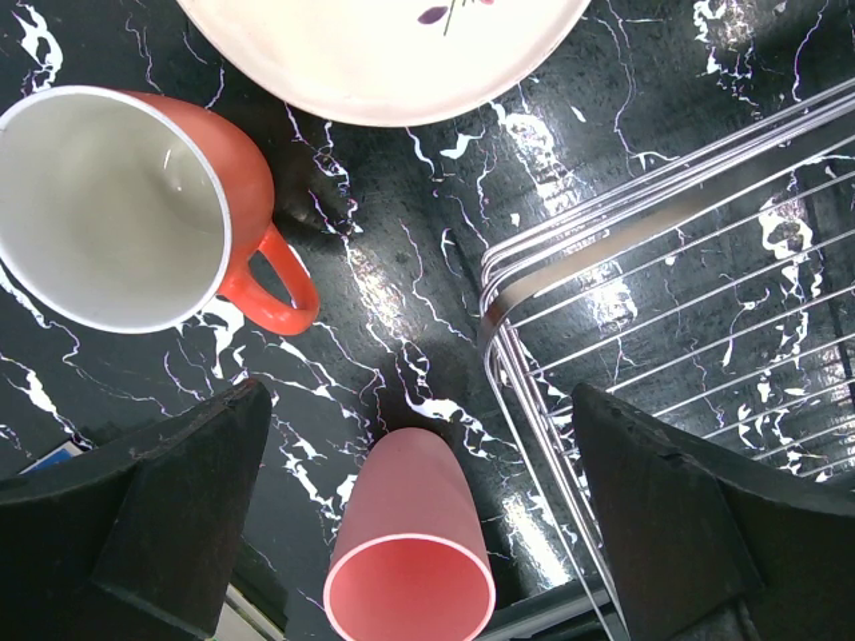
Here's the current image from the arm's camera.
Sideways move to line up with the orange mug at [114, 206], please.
Around 13.7 centimeters to the left.
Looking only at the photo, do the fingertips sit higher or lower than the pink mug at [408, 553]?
In the photo, the fingertips appear higher than the pink mug at [408, 553].
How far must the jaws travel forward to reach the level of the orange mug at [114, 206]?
Close to 10.3 centimeters.
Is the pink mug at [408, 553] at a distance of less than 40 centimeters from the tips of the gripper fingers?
Yep
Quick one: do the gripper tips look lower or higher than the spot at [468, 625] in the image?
In the image, the gripper tips appear higher than the spot at [468, 625].
